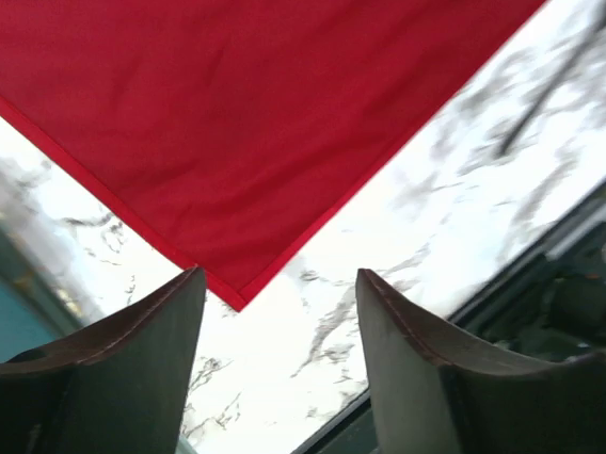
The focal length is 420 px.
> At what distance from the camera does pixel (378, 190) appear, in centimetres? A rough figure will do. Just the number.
31
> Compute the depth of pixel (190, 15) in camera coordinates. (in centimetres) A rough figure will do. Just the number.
23
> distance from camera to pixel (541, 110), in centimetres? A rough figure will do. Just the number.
37
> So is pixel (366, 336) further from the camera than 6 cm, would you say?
yes
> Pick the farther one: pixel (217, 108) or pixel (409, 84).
pixel (409, 84)
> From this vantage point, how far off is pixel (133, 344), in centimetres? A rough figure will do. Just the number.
9
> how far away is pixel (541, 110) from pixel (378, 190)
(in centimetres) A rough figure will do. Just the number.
18
